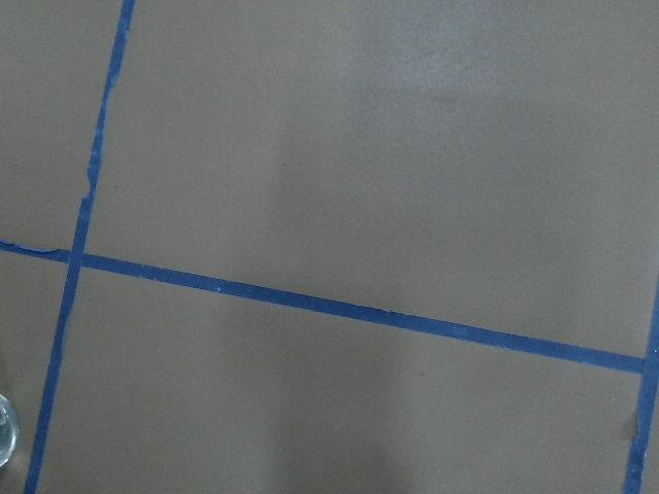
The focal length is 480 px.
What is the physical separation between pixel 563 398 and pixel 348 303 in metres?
0.151

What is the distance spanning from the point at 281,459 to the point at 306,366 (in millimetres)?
65

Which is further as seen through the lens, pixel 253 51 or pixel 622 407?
pixel 253 51

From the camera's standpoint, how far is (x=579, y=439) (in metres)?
0.303

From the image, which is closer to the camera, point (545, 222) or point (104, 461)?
point (545, 222)

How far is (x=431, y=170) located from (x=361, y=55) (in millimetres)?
96

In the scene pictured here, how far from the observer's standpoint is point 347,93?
13.15 inches

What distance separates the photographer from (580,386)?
30.5 centimetres

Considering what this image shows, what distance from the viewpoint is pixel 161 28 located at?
1.164 feet

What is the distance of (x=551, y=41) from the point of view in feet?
1.044

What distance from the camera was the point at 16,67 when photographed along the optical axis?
0.369 metres

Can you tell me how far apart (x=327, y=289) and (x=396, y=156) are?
103 millimetres

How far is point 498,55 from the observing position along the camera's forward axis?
12.68 inches

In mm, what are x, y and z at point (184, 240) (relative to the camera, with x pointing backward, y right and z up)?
(-344, -105, 4)

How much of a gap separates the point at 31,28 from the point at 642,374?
503mm

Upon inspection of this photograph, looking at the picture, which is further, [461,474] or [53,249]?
[53,249]

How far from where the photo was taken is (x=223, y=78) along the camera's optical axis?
346mm

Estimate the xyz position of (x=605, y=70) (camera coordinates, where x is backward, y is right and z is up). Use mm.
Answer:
(-313, 181, 115)

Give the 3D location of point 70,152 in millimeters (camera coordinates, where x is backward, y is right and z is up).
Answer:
(-359, -197, 70)

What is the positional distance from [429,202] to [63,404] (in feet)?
0.995

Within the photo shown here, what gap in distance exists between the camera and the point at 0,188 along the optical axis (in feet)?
1.198
